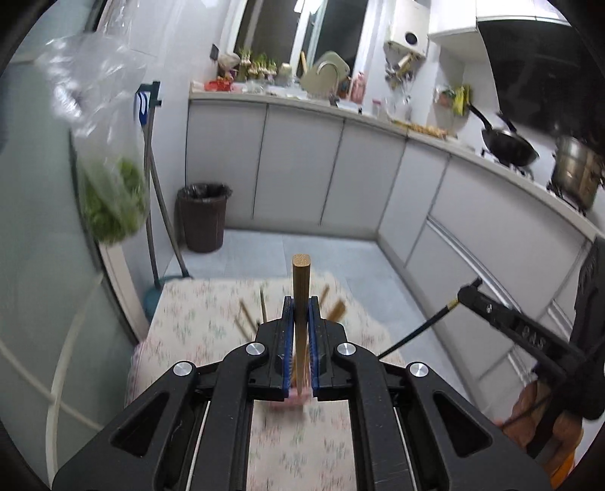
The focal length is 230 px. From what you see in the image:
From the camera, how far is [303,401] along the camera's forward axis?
35.1 centimetres

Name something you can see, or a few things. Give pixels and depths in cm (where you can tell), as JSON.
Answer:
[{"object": "wok", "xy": [509, 145]}, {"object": "pink basket", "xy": [291, 402], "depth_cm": 34.7}, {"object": "wooden chopstick", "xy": [301, 287]}, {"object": "brown bin", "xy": [203, 215], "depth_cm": 99.8}, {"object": "pot", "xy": [575, 170]}, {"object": "floral table", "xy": [197, 317], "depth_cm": 49.1}]

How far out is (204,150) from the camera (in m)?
1.060

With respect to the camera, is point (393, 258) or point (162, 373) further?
point (393, 258)

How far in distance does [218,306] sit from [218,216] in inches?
24.85

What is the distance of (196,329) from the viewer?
464 mm

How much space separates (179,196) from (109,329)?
2.509 ft

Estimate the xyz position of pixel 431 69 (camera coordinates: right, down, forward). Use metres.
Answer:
(0.957, -1.317, 1.144)

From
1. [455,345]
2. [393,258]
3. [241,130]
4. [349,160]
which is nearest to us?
[455,345]

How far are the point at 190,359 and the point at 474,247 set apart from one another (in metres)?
0.996

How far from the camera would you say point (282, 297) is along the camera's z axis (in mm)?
597

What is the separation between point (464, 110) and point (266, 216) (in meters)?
1.614

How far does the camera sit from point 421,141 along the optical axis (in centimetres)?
103.8

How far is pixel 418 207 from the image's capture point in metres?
1.101

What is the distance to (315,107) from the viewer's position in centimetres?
101.3

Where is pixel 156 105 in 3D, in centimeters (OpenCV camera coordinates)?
(-35.9, -34.7, 41.0)

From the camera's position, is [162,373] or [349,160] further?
[349,160]

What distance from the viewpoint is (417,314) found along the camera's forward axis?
1022 mm
